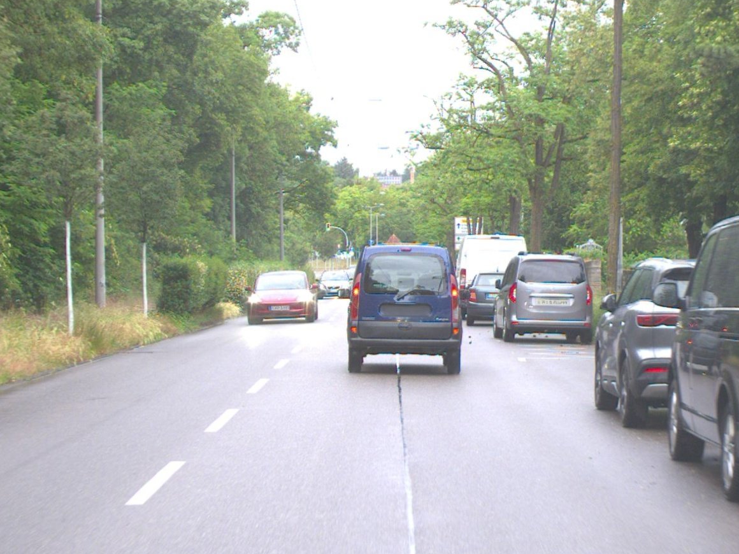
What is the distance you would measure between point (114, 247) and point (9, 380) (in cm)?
4864

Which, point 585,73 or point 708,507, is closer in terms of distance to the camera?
point 708,507

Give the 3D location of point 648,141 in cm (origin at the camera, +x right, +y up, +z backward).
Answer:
(815, 395, -6373)

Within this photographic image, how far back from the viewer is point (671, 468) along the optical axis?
1667cm

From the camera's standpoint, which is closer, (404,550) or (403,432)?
(404,550)

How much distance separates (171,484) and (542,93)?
61.5 meters

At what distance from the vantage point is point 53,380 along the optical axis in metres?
29.0

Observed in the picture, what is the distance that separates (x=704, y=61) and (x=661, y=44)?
1082cm

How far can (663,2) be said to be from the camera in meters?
61.8

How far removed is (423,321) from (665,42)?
32.9 meters

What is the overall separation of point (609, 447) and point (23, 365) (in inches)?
521

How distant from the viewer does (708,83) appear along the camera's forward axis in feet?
162

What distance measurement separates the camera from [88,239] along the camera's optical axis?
70133mm

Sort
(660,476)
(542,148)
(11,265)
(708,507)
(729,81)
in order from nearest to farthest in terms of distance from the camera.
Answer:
1. (708,507)
2. (660,476)
3. (729,81)
4. (11,265)
5. (542,148)

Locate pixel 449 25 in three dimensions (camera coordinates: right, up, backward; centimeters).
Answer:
(286, 894, -7818)

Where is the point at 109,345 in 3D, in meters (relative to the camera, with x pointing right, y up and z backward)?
(-4.29, -1.13, -36.20)

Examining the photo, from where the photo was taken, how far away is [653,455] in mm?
17735

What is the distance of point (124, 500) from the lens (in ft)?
46.7

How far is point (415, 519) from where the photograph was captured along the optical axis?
1310 centimetres

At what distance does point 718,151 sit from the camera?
1914 inches

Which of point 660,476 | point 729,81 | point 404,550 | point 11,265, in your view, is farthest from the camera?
point 11,265

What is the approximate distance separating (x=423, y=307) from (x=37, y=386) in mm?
5650

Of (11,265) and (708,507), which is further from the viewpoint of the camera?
(11,265)
